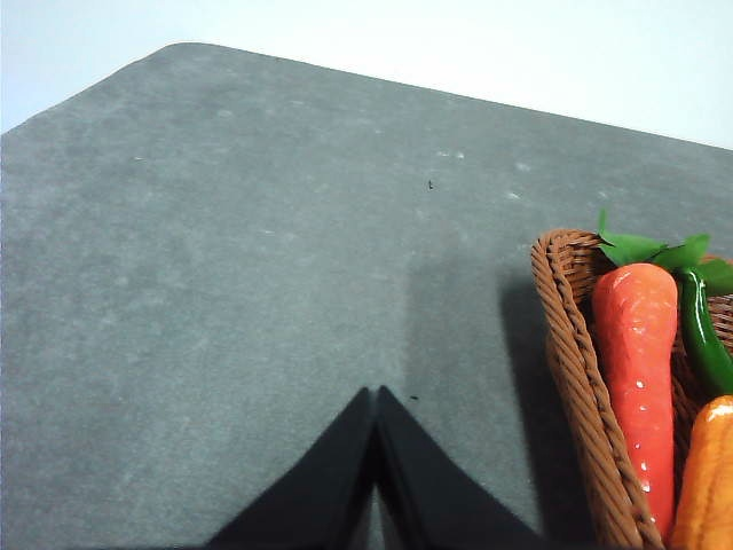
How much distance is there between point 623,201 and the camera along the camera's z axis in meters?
0.518

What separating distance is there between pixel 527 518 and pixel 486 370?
8.6cm

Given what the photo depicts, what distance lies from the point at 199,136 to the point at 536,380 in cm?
35.7

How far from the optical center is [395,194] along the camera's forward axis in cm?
45.1

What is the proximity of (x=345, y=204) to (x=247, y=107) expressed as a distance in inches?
8.06

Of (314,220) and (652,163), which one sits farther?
(652,163)

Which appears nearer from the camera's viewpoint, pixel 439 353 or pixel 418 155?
pixel 439 353

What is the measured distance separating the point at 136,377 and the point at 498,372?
0.629 feet

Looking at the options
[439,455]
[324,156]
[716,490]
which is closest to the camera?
[439,455]

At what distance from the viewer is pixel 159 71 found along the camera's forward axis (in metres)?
0.589

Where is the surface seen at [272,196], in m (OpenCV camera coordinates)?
(-0.086, -0.062, 0.412)

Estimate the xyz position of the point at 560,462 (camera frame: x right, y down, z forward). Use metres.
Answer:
(0.088, 0.092, 0.257)

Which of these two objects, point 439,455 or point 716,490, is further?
point 716,490

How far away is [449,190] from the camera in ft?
1.553

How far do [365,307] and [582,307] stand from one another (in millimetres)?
127

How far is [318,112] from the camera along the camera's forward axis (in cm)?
57.1

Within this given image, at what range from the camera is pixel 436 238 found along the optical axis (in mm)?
405

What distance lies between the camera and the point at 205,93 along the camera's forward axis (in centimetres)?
55.7

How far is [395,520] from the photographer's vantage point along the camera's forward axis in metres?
0.089

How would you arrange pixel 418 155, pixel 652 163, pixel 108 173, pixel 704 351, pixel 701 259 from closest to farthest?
pixel 704 351 → pixel 701 259 → pixel 108 173 → pixel 418 155 → pixel 652 163

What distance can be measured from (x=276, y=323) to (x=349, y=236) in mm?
109

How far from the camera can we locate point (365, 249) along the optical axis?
37.6 centimetres

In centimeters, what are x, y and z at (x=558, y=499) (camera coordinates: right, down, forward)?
(8.1, 10.3, 24.0)
